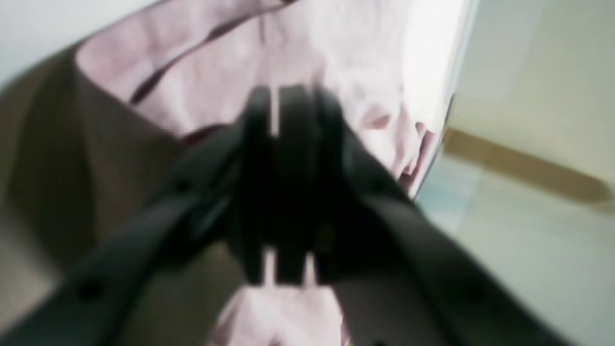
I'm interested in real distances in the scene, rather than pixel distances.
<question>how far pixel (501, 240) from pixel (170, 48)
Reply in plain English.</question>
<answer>Between pixel (501, 240) and pixel (170, 48), the distance is 38.4 inches.</answer>
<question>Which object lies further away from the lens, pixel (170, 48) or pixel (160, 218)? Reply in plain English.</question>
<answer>Between pixel (170, 48) and pixel (160, 218), the more distant from the lens is pixel (170, 48).</answer>
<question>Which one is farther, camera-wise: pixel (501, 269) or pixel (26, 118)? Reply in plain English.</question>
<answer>Seen from the camera, of pixel (501, 269) and pixel (26, 118) the further one is pixel (501, 269).</answer>
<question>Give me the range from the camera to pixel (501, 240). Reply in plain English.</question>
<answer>Relative to the camera, pixel (501, 240) sits at a depth of 39.6 inches.</answer>
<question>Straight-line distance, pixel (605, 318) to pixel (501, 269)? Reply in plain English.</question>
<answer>The distance of pixel (605, 318) from pixel (501, 269) is about 7.5 inches.</answer>
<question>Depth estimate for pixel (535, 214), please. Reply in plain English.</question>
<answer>The depth at pixel (535, 214) is 40.2 inches.</answer>
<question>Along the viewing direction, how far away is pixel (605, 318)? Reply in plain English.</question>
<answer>Seen from the camera, pixel (605, 318) lies at a depth of 36.0 inches.</answer>
